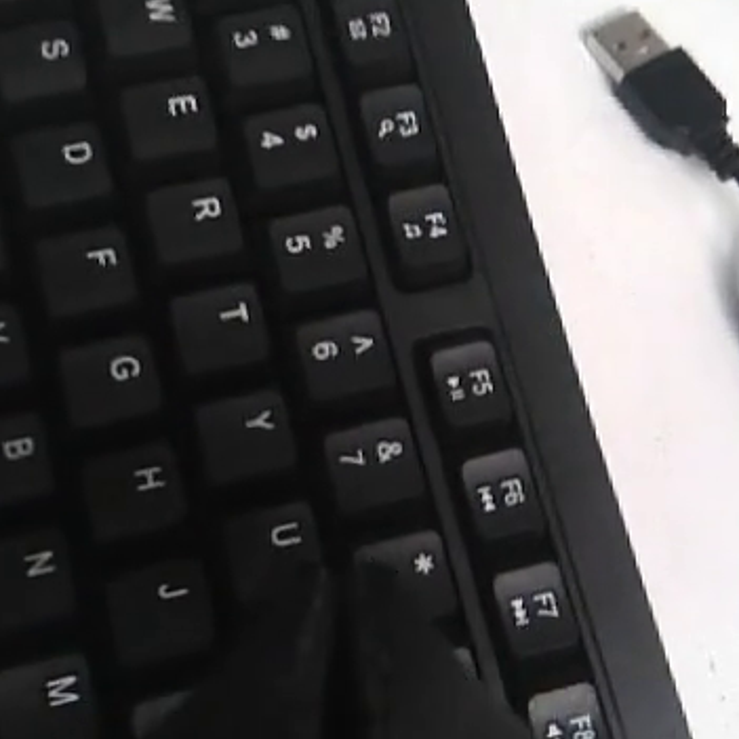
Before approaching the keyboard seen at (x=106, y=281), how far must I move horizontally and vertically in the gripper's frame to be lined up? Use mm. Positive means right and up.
(-37, 33)

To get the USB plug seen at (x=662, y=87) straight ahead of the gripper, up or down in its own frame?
up

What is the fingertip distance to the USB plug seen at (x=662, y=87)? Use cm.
14.4

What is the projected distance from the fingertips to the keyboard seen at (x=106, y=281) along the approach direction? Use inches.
2.6

